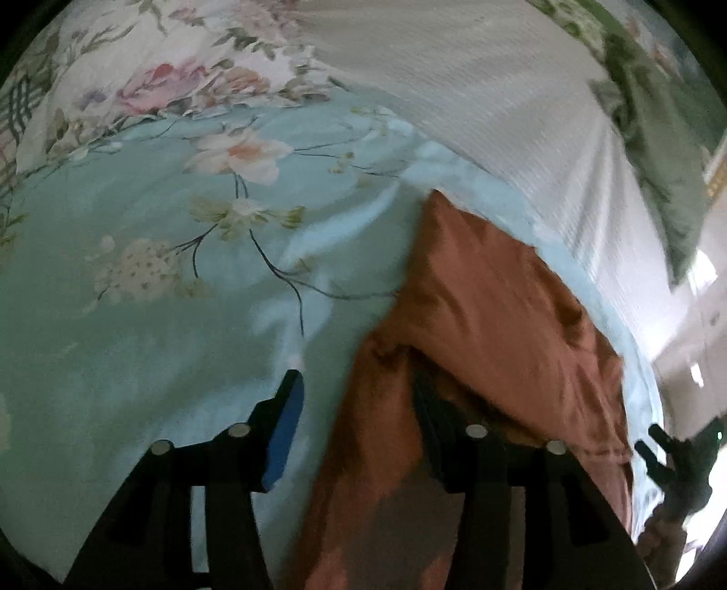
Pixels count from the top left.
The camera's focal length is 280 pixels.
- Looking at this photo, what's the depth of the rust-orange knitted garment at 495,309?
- 239 mm
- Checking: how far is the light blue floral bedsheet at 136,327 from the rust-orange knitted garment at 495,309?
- 273 mm
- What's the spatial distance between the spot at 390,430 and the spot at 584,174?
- 542 mm
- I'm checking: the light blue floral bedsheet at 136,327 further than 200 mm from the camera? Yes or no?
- no
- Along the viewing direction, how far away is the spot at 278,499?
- 104 mm
